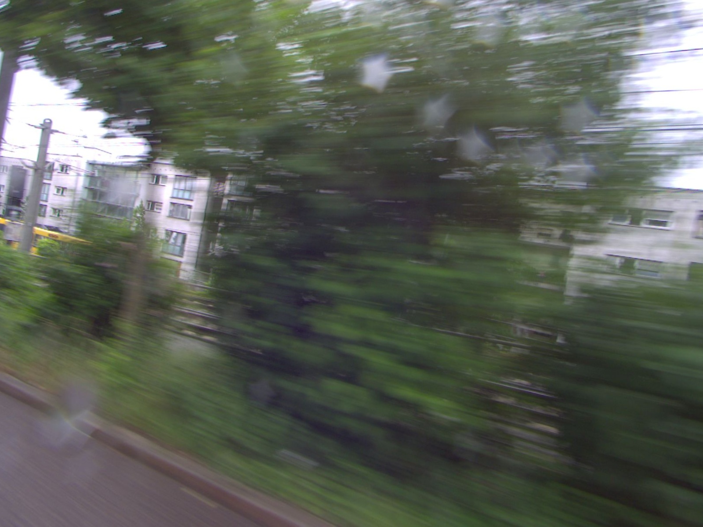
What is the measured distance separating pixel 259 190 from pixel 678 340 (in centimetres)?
276

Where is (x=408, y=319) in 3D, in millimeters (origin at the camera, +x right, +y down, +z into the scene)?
(330, 315, 2545)

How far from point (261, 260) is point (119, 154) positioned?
277 cm

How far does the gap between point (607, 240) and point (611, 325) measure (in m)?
0.85

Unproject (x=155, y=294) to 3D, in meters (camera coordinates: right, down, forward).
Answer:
(-2.42, 0.37, 5.21)

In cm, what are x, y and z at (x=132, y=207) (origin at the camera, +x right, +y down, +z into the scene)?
(-2299, -565, 4447)

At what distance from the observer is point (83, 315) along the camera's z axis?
5017mm

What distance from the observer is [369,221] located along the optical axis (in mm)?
2940

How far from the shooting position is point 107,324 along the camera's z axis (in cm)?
538

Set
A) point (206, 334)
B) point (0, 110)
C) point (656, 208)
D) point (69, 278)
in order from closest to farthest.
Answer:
point (656, 208) → point (69, 278) → point (0, 110) → point (206, 334)

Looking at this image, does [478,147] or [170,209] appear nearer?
[478,147]

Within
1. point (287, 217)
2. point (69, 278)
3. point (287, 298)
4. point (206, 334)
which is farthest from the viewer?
point (206, 334)

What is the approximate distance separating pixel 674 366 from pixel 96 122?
5.90 meters

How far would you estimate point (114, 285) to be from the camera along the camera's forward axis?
5.10 meters

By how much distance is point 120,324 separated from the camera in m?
5.24

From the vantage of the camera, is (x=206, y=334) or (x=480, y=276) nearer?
(x=480, y=276)

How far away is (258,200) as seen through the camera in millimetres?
3527

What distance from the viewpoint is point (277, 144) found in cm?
349

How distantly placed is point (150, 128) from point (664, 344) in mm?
5107

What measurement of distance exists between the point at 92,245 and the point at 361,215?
406cm

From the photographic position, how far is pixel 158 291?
5.17 meters

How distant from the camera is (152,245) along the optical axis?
223 inches

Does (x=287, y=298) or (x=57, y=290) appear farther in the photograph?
(x=57, y=290)
